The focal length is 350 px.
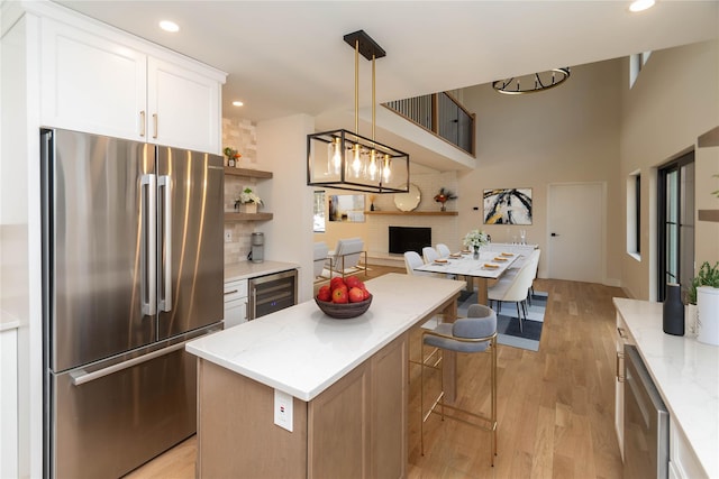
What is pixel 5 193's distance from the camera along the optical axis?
179 centimetres

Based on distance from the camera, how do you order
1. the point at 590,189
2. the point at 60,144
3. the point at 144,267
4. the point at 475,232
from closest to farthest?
1. the point at 60,144
2. the point at 144,267
3. the point at 475,232
4. the point at 590,189

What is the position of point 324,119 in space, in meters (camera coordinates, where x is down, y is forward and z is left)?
(-1.27, 3.64, 0.37)

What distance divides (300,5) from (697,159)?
10.2ft

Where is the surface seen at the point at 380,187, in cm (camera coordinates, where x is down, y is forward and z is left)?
(-37, 250, -15)

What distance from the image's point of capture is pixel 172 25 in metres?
1.86

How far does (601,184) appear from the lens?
22.3 ft

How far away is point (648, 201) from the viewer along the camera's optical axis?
4.28 m

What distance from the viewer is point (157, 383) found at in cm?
202

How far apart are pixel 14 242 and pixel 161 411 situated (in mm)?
1181

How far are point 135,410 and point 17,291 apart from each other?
85 cm

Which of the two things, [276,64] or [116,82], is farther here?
[276,64]

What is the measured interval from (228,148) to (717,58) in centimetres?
385

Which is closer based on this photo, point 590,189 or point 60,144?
point 60,144

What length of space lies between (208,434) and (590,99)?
27.1ft

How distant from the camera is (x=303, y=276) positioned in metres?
3.46

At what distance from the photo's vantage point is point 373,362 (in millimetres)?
1471

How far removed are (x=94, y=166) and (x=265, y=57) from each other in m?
1.21

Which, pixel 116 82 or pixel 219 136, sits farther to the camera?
pixel 219 136

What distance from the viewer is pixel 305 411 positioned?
115 cm

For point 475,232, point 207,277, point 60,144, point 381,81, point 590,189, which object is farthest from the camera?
point 590,189

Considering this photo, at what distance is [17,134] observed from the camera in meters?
1.66

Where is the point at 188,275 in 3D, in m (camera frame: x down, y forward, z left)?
(0.22, 2.14, 1.06)
